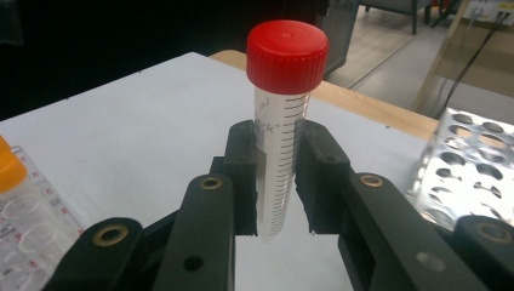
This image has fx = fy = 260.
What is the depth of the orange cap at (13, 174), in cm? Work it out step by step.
Actual span ≈ 1.7 cm
Endpoints: (13, 154), (13, 187)
Span in the image = 187 − 154 = 33 px
Distance from the camera = focal length × actual span / span in the image = 260 × 1.7 / 33 = 13.4 cm
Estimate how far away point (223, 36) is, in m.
1.22
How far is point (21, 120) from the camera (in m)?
0.35
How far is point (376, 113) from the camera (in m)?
0.42
